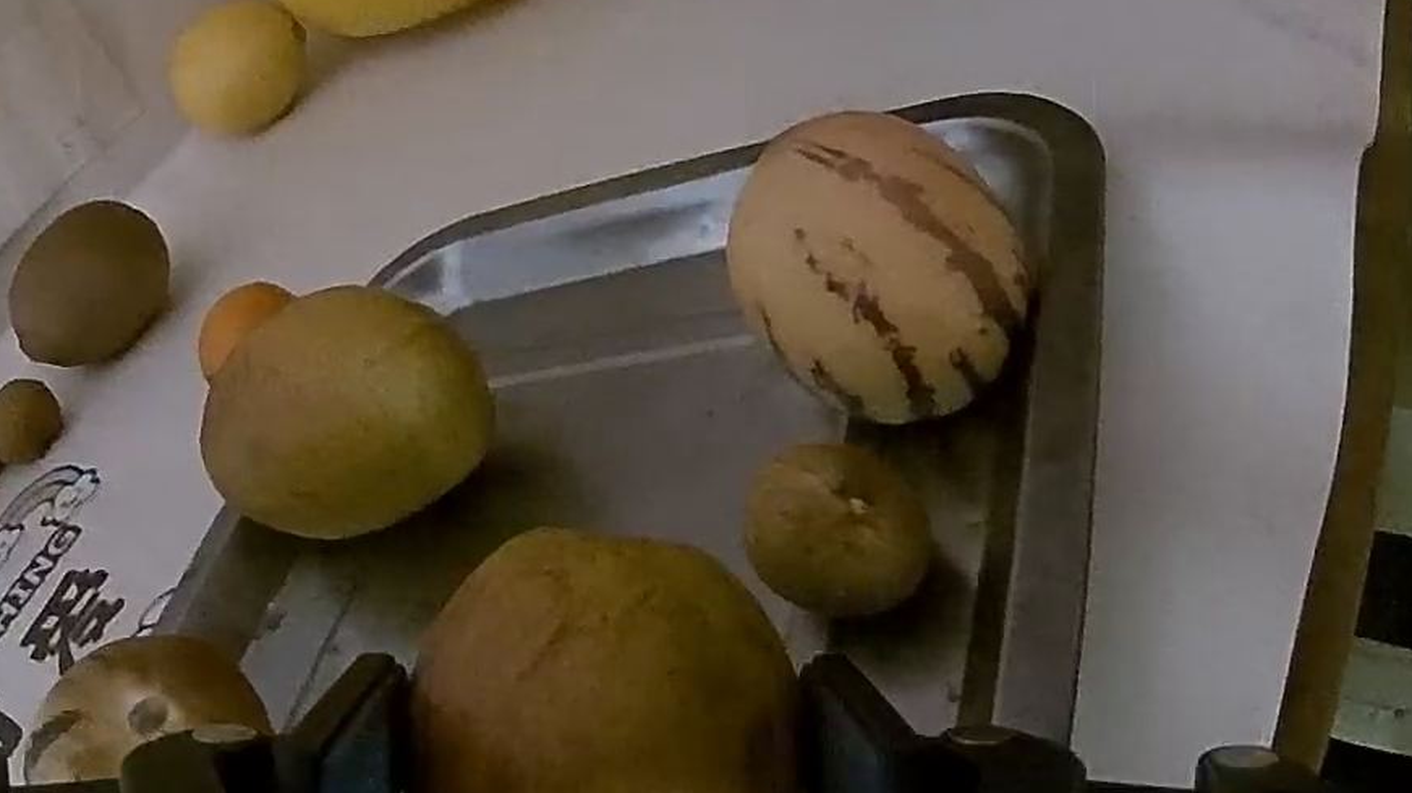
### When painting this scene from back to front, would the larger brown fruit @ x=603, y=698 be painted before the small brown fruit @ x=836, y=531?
no

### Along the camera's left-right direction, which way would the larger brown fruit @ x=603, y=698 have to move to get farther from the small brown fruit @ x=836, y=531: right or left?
left

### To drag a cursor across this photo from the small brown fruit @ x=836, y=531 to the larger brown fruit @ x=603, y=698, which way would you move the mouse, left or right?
left

